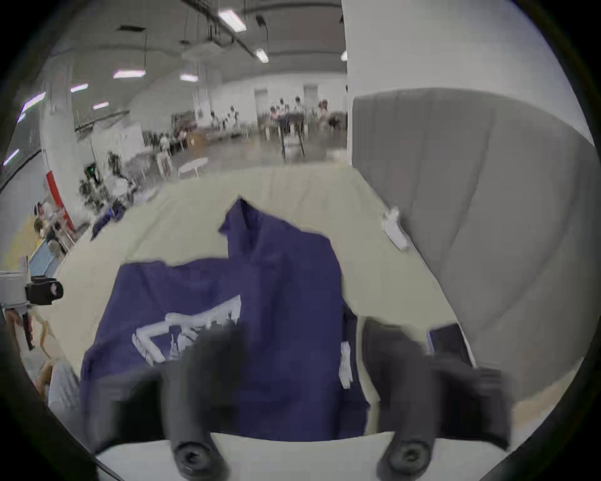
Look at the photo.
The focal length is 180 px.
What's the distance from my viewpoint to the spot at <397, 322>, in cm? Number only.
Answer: 26.5
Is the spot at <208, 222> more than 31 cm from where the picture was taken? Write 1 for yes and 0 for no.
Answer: 1
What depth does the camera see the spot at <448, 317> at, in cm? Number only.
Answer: 24.9
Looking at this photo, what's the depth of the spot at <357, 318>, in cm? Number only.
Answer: 27.8
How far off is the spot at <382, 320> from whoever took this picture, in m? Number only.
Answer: 0.274
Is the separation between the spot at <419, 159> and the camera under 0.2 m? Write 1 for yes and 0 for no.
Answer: 0
